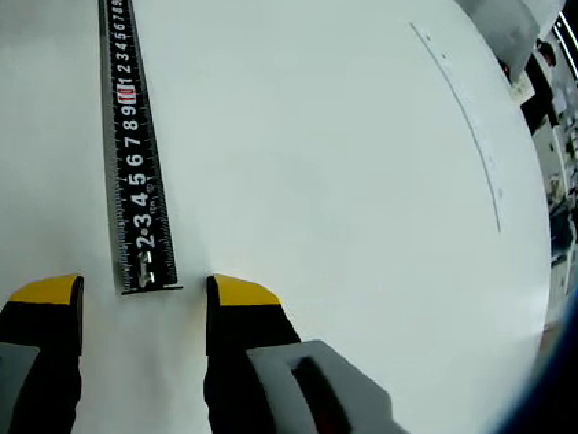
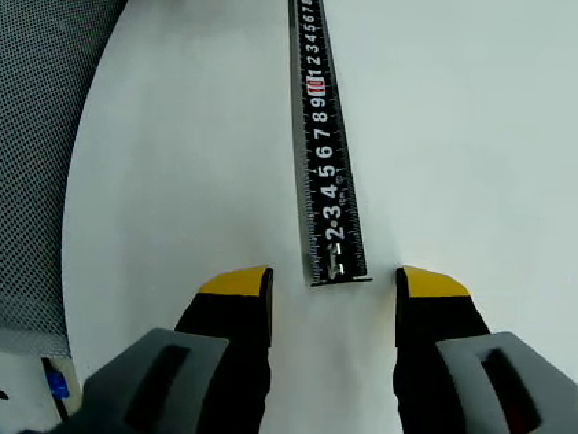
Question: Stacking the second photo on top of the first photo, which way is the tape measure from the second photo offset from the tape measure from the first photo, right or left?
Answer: right

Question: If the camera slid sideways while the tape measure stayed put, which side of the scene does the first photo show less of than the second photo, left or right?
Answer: left

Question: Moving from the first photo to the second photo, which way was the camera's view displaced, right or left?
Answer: left

